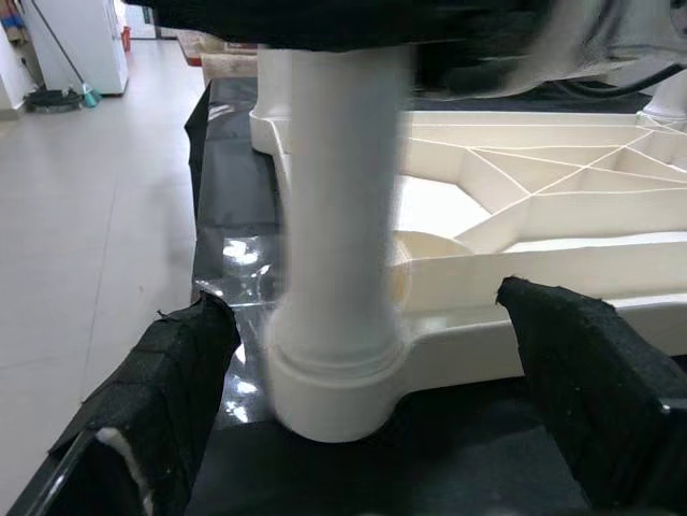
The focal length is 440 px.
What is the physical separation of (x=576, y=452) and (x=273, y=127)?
362 mm

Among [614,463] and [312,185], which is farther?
[312,185]

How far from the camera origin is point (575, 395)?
7.6cm

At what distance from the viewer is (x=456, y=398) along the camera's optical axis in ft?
0.624

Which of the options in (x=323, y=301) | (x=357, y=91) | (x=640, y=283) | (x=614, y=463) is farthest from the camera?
(x=640, y=283)

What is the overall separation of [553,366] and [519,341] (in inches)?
0.66

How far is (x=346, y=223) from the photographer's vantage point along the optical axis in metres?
0.126

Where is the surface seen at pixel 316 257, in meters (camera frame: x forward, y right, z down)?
(0.134, -0.008, 0.000)

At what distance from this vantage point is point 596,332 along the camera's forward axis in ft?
0.239

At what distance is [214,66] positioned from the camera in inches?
35.99

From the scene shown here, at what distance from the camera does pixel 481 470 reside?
0.164 meters

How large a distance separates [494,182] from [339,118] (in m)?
0.226

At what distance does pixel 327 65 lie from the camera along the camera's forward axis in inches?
4.15

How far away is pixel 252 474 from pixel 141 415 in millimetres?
110

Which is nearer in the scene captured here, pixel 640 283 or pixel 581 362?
pixel 581 362

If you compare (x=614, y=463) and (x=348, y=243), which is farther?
(x=348, y=243)

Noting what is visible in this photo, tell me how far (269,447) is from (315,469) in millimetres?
19

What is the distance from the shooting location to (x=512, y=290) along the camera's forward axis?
10.3 centimetres

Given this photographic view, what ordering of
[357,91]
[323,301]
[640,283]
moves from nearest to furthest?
[357,91] < [323,301] < [640,283]

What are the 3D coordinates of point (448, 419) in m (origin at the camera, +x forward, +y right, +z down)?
(0.181, 0.043, 0.067)

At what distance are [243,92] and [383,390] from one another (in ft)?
1.859

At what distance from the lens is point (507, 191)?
298 mm

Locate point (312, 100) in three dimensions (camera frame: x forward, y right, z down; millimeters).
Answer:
(112, -8, -39)
